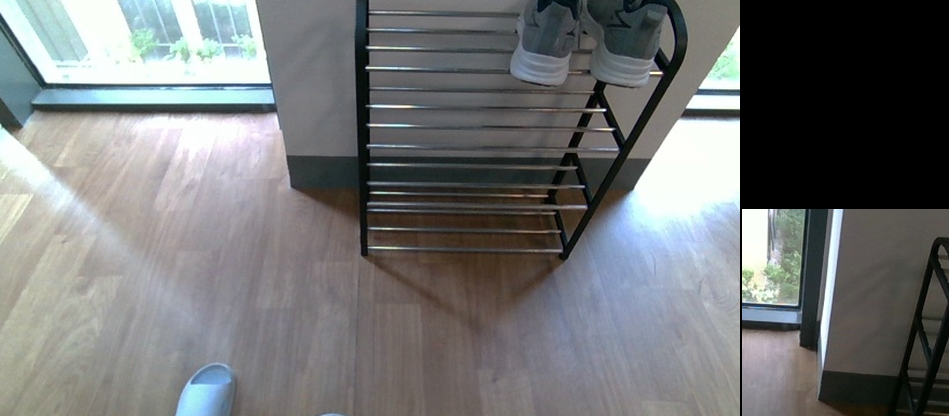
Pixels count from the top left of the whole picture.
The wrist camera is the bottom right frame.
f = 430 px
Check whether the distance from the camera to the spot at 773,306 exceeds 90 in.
No.

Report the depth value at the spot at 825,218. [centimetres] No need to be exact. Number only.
107

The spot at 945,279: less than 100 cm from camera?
Yes.

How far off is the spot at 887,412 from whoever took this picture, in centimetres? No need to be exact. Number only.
106

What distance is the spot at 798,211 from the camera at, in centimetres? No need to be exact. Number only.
124

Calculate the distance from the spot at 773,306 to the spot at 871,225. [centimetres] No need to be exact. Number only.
66

